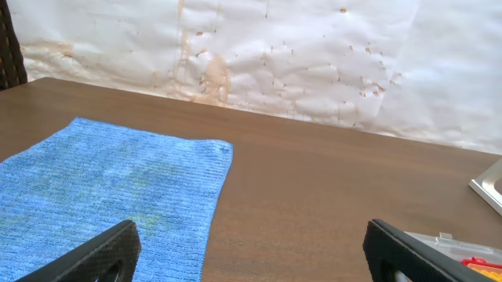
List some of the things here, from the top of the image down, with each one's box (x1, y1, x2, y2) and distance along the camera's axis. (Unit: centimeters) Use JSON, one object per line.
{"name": "blue cloth", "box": [0, 118, 233, 281], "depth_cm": 31.3}
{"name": "silver metal object", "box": [469, 159, 502, 215], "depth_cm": 45.1}
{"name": "clear plastic box", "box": [406, 232, 502, 265], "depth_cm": 32.4}
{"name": "red plastic object", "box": [461, 257, 502, 269], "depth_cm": 27.9}

